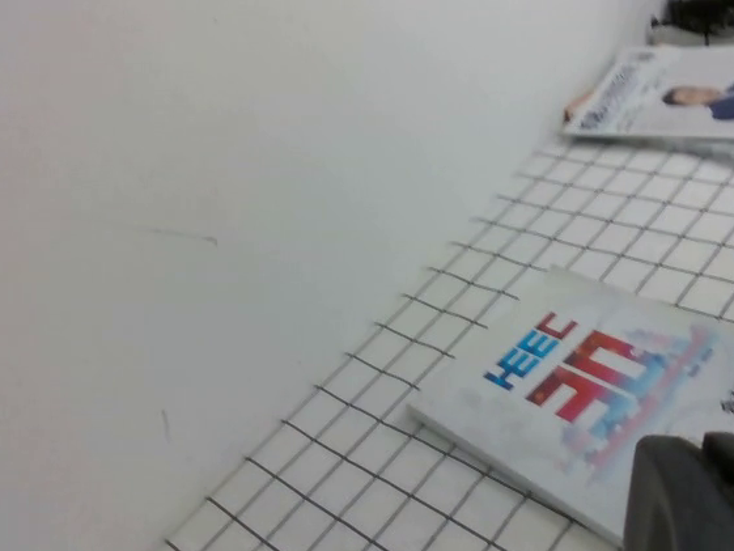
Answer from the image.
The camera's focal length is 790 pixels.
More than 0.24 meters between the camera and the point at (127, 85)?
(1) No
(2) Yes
2
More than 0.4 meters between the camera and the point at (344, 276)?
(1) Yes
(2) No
1
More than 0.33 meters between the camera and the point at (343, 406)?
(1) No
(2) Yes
2
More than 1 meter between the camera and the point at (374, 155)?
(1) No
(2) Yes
1
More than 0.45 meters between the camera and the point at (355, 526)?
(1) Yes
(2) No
1
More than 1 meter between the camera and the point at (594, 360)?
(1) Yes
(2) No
2
